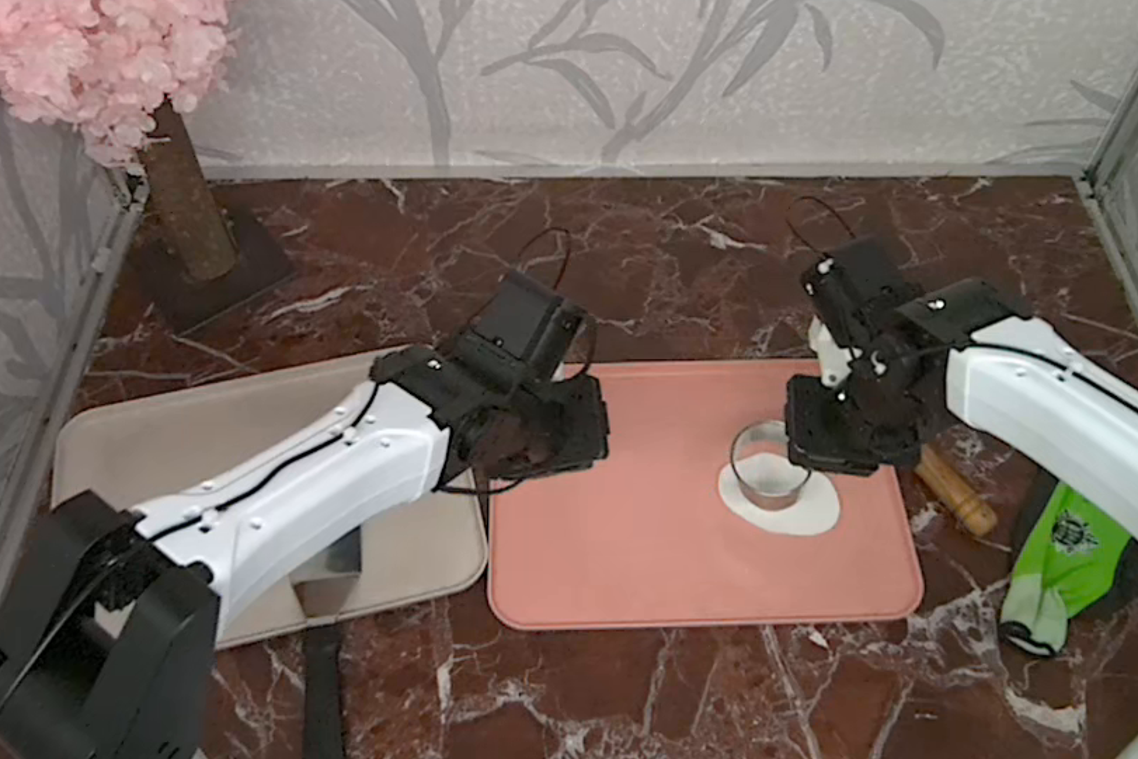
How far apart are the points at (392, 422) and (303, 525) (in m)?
0.08
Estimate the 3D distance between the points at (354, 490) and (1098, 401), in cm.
40.0
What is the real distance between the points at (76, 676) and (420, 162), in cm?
85.8
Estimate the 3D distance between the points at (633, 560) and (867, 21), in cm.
62.4
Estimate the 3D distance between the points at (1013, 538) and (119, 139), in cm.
87.8
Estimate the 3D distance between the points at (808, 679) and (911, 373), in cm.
35.6
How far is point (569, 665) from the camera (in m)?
0.87
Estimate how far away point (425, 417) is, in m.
0.60
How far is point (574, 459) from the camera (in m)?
0.77
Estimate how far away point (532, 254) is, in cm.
116.0
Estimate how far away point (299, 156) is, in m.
1.26
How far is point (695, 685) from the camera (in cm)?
86.0
